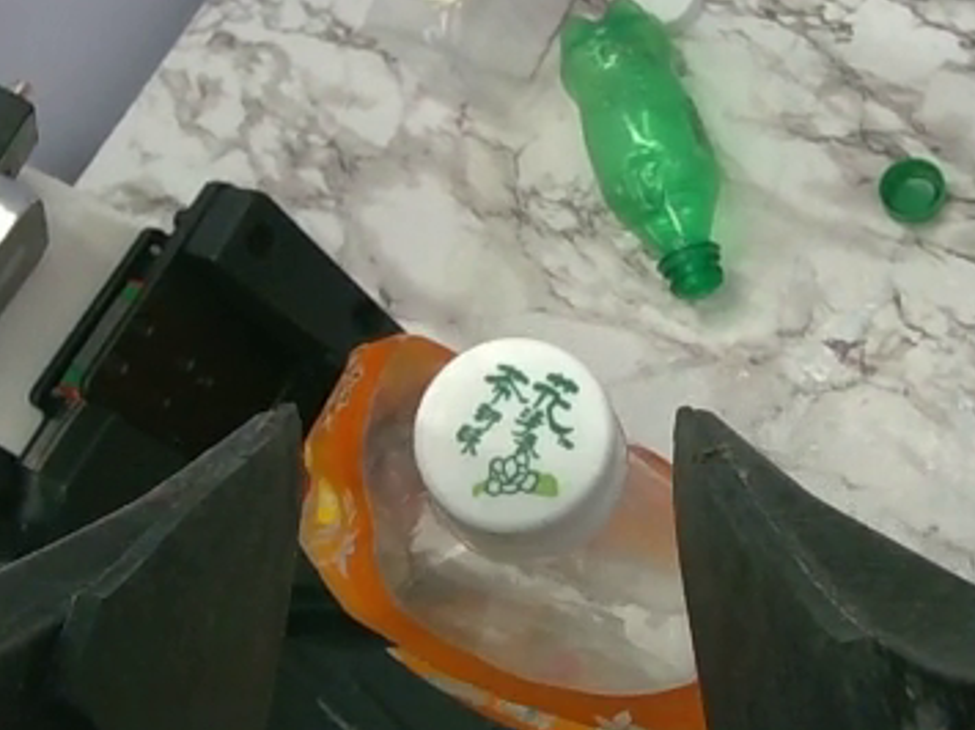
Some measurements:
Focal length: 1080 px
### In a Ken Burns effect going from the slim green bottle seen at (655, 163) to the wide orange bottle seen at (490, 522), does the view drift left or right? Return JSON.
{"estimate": "left"}

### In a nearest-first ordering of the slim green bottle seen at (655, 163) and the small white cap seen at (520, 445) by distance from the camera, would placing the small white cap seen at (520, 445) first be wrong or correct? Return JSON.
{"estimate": "correct"}

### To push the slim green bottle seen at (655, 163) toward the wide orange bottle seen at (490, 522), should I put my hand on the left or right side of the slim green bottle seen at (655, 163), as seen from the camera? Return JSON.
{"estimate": "right"}

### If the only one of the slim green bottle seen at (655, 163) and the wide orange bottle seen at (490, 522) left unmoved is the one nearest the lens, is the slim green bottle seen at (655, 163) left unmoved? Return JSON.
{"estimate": "no"}

